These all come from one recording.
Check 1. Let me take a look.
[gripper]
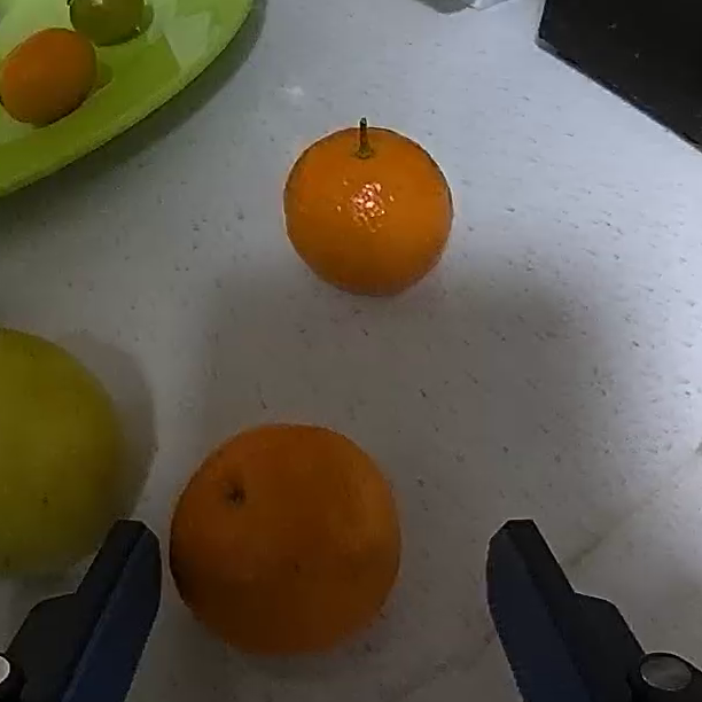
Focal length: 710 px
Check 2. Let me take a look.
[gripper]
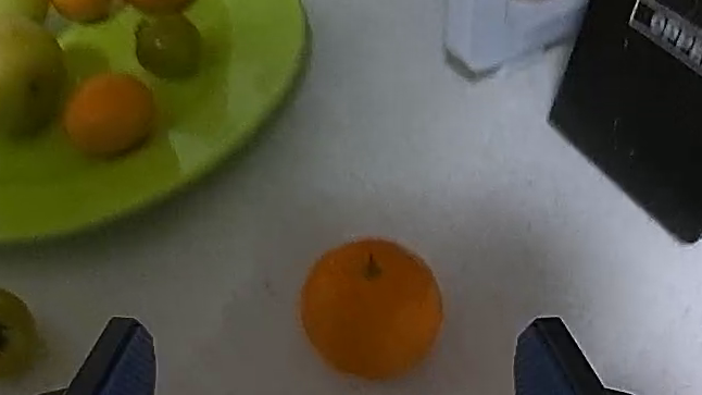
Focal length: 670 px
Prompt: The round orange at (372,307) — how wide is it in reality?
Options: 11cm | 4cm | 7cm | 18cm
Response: 4cm

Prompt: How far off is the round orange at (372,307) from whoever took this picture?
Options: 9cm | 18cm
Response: 18cm

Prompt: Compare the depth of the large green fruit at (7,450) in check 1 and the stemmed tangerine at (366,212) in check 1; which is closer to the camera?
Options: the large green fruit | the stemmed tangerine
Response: the large green fruit

